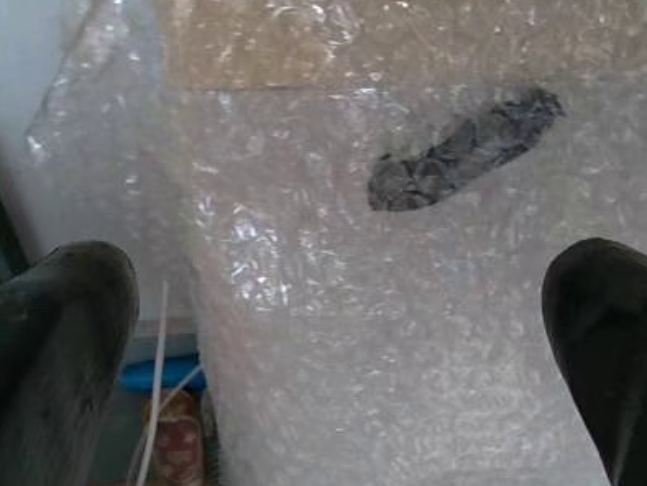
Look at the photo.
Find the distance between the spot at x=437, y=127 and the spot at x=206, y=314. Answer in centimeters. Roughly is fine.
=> 10 centimeters
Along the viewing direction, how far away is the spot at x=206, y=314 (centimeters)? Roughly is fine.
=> 23 centimeters
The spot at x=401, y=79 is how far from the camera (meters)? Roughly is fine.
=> 0.19 meters
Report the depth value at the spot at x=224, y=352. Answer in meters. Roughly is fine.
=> 0.24 meters
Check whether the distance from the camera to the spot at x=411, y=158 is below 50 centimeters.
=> Yes
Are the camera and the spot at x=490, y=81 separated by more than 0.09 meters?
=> Yes
